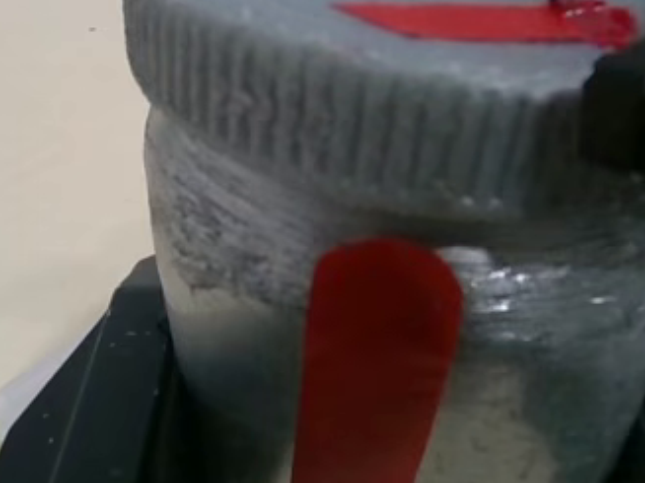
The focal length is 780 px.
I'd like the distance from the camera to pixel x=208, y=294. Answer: 59mm
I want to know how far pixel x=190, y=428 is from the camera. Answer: 70mm
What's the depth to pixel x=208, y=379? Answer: 63mm
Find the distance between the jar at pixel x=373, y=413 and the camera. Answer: 56mm
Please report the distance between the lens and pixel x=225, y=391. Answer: 62mm
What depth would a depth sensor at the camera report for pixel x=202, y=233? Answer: 57mm
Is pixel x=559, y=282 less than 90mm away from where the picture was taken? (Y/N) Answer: Y
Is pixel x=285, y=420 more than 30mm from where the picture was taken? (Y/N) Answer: Y
